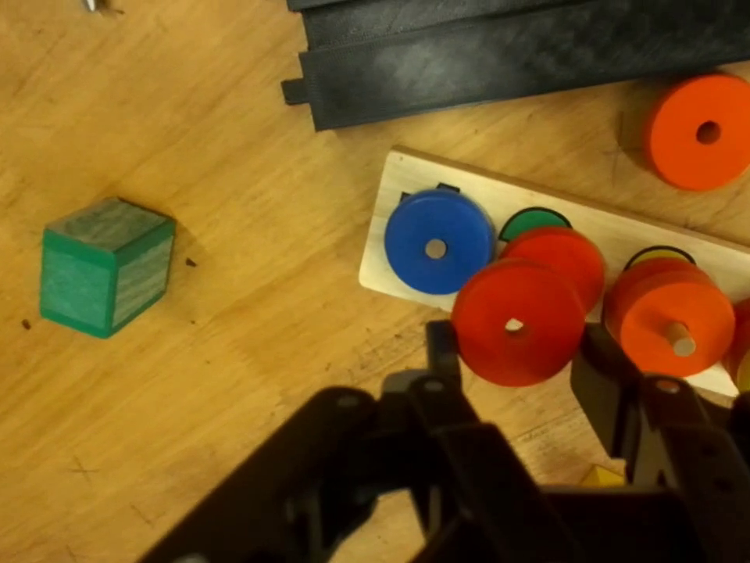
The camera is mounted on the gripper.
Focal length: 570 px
Query: What does the green block measure across in cm? A rough figure will do.
Result: 5
